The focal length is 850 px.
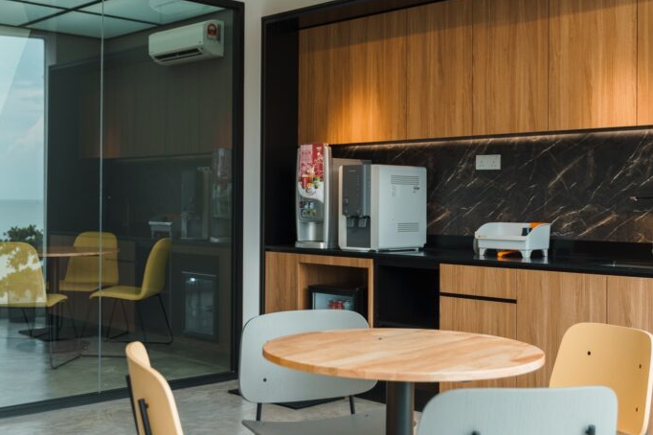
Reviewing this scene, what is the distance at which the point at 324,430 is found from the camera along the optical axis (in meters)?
2.86

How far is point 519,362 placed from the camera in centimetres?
244

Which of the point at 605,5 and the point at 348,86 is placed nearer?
the point at 605,5

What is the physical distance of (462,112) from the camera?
5.04 m

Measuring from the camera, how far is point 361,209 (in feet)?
16.8

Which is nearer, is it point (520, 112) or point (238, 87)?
point (520, 112)

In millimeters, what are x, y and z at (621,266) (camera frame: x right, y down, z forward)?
(1394, 232, 4013)

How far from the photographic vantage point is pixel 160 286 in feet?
17.6

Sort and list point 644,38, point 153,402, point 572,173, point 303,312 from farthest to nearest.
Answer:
1. point 572,173
2. point 644,38
3. point 303,312
4. point 153,402

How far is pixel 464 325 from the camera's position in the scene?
4607 millimetres

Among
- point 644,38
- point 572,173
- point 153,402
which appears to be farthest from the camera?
point 572,173

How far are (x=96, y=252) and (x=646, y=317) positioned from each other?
310cm

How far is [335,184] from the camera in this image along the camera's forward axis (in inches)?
215

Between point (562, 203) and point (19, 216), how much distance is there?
3136 mm

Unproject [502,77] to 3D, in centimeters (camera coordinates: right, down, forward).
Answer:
(101, -80, 484)

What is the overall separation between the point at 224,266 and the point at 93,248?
993mm

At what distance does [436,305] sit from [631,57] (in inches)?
74.5

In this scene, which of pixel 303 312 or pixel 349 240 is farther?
pixel 349 240

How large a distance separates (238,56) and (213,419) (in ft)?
8.13

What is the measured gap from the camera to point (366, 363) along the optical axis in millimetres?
2400

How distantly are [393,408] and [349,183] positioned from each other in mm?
2660

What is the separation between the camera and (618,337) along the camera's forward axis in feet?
9.17

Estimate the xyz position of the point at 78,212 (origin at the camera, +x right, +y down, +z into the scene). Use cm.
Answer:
(-146, -3, 499)
